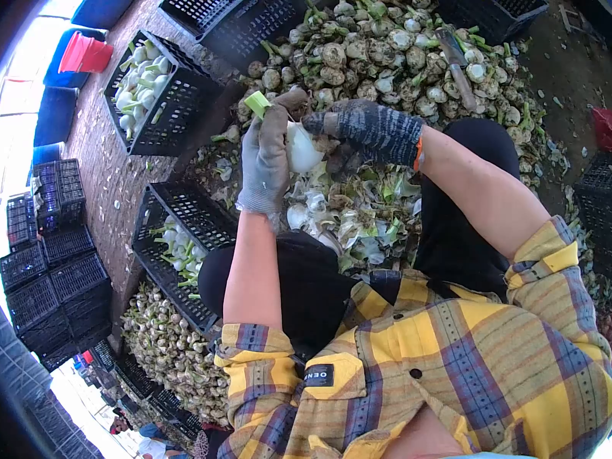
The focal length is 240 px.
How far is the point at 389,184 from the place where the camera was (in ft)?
1.985

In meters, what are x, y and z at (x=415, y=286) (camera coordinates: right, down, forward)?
(0.170, 0.090, 0.333)

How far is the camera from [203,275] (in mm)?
342

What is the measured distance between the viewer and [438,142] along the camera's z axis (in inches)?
7.64

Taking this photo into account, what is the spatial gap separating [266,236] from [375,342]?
0.597 feet

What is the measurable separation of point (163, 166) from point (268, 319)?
0.796 m

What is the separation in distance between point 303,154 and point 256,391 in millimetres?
259

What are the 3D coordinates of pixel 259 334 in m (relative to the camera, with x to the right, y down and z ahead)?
(-0.059, 0.127, 0.263)

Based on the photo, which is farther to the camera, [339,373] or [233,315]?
[233,315]

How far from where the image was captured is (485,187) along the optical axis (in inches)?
7.10

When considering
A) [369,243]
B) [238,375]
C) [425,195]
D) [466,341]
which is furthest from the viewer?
[369,243]

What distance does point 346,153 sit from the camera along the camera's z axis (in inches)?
11.01

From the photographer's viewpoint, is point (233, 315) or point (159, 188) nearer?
point (233, 315)

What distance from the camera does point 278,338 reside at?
273 millimetres

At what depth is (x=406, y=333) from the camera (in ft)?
0.755

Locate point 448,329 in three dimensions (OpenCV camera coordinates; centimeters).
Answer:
(14.5, 10.5, 19.5)

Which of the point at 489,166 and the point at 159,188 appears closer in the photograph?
the point at 489,166

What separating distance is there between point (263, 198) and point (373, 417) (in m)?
0.250

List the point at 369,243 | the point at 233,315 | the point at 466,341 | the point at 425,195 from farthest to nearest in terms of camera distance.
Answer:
the point at 369,243, the point at 425,195, the point at 233,315, the point at 466,341

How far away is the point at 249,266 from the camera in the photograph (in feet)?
0.911

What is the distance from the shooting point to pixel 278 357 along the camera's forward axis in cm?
25.4

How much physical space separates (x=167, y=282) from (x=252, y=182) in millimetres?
708

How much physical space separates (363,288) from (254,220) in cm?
23.7
